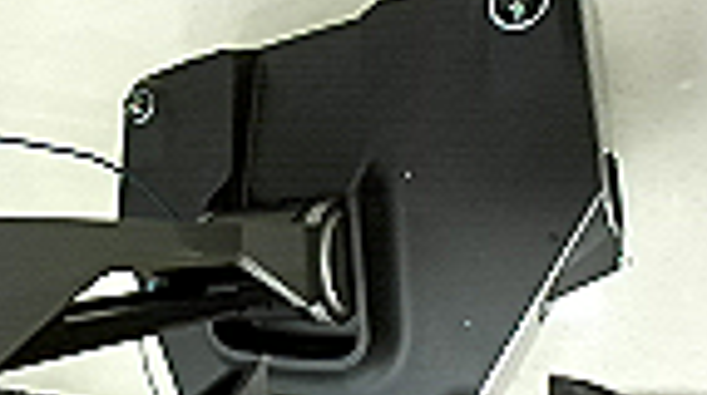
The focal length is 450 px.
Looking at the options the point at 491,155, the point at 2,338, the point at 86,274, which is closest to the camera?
the point at 2,338

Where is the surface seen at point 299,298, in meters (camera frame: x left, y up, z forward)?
(0.048, -0.089, 0.390)

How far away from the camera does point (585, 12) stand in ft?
1.409

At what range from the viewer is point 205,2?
3.137ft

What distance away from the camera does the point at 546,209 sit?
41.5cm

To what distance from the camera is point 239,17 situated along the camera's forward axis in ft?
3.012

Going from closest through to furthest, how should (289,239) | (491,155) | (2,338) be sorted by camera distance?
(2,338) → (289,239) → (491,155)

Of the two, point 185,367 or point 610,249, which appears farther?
point 185,367

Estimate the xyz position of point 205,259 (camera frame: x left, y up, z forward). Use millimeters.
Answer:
(101, -42, 301)

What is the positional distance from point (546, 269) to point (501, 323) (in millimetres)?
63

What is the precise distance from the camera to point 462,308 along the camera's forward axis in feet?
1.402

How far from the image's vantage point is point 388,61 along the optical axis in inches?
19.14

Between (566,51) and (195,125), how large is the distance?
0.464 meters

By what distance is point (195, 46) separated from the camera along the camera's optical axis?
967mm

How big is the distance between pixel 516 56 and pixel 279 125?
0.309 m

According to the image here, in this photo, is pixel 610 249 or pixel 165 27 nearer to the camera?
pixel 610 249

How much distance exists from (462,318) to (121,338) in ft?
0.952

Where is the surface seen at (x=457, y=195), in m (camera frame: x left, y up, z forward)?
(-0.102, 0.003, 0.444)

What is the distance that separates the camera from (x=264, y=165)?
1.963 ft

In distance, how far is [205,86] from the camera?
0.617 meters

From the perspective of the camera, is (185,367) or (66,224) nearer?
(66,224)

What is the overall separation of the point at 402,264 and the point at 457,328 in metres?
0.078

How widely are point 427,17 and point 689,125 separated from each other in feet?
1.354
